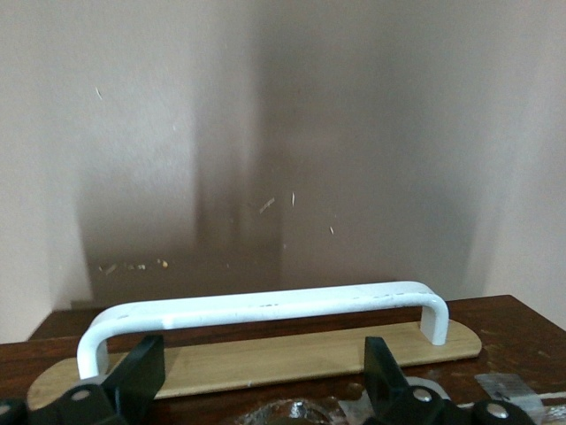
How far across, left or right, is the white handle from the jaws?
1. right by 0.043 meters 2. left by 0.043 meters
2. left by 0.043 meters
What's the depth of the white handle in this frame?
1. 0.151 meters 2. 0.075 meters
1. 0.151 meters
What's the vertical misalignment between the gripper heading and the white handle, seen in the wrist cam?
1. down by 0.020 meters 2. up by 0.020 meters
2. up by 0.020 meters
